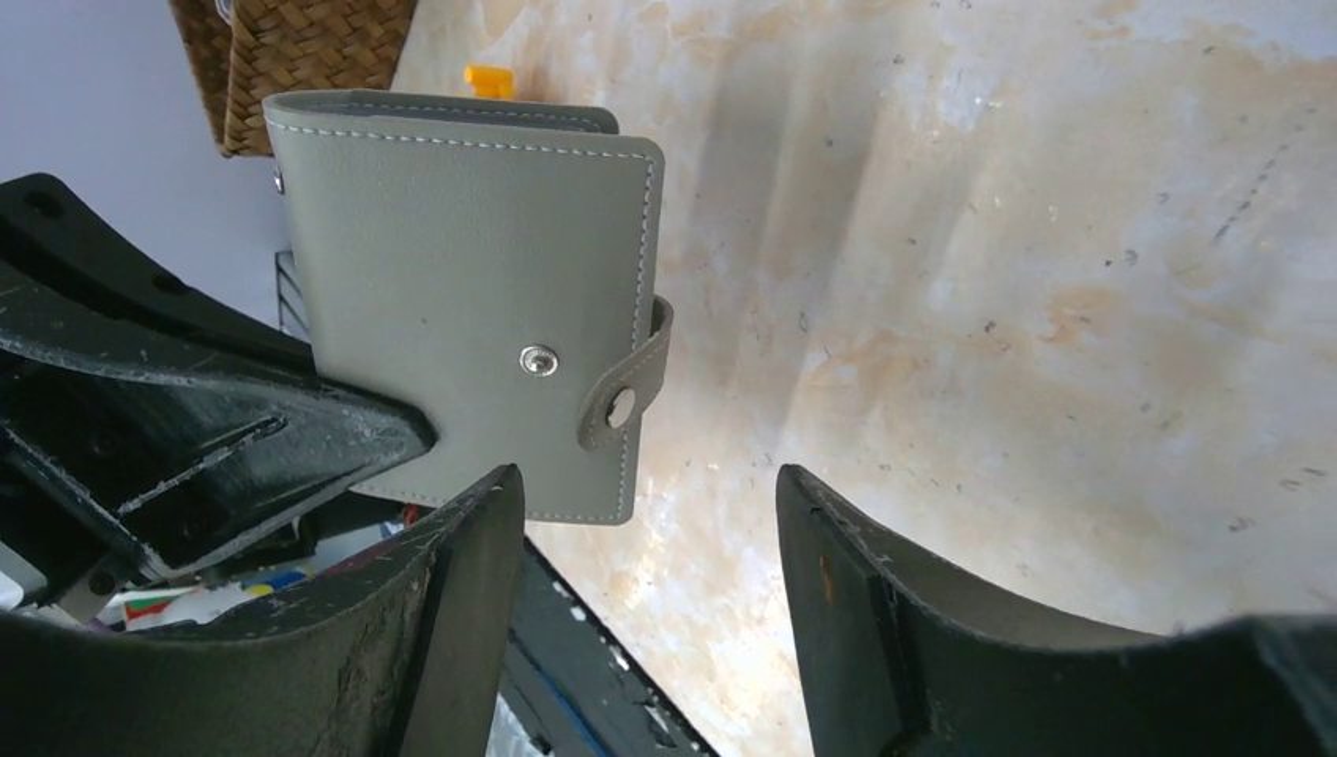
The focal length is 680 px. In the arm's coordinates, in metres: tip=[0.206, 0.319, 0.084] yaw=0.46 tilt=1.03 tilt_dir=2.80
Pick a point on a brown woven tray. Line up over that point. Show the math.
Brown woven tray: at (298, 43)
Where the gripper would land: (842, 423)
Error right in the image ≈ -0.281 m
Error up in the image ≈ 0.146 m
Image right, in the arm's axes = (cos(yaw), sin(yaw)) = (cos(0.46), sin(0.46)) = (0.896, 0.444)
Image up, in the arm's axes = (-sin(yaw), cos(yaw)) = (-0.444, 0.896)
Move = error right · image right + error up · image up = -0.281 · (0.896, 0.444) + 0.146 · (-0.444, 0.896) = (-0.317, 0.006) m
New position = tip + move = (0.206, 0.319) + (-0.317, 0.006) = (-0.111, 0.325) m
Length of the move = √((-0.317)² + 0.006²) = 0.317 m
Already lined up (within 0.02 m)? 0.317 ≥ 0.02, so no
